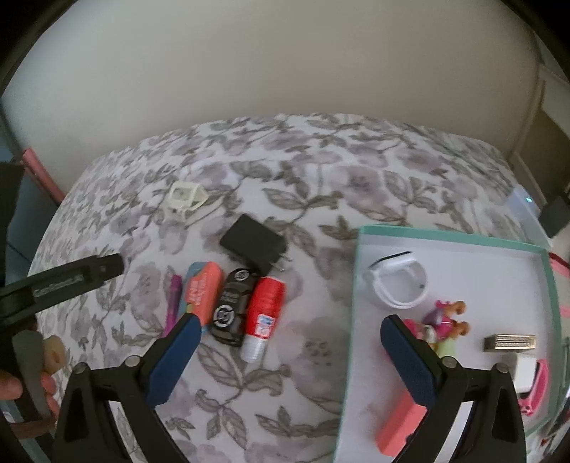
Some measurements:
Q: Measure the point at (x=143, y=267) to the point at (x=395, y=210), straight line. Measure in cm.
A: Roughly 31.9 cm.
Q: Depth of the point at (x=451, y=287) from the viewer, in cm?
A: 17.1 cm, roughly.
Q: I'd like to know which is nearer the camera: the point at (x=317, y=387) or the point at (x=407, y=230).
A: It's the point at (x=317, y=387).
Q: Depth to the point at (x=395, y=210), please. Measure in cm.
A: It's about 22.7 cm away.
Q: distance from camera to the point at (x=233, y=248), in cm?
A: It's roughly 19.9 cm from the lens.
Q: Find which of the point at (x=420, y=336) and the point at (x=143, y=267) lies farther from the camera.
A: Looks like the point at (x=143, y=267).
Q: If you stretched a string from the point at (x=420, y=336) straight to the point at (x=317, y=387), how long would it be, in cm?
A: About 9.1 cm, straight-line.
